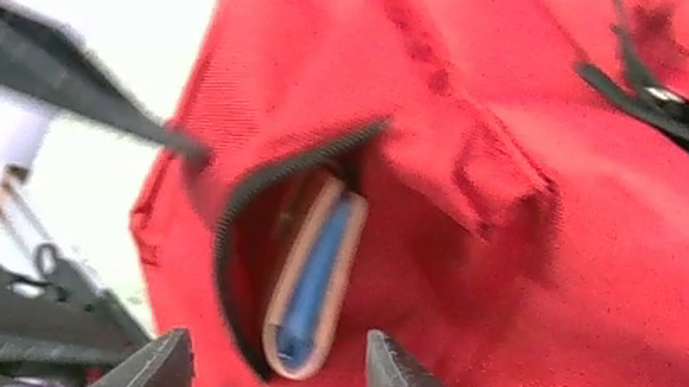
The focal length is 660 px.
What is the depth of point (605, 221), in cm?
19.8
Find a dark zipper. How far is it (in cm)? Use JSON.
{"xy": [261, 179], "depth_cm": 23.6}
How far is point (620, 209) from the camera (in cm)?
19.5
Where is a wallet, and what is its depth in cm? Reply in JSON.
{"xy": [322, 216], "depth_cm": 25.7}
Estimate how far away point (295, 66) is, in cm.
25.8
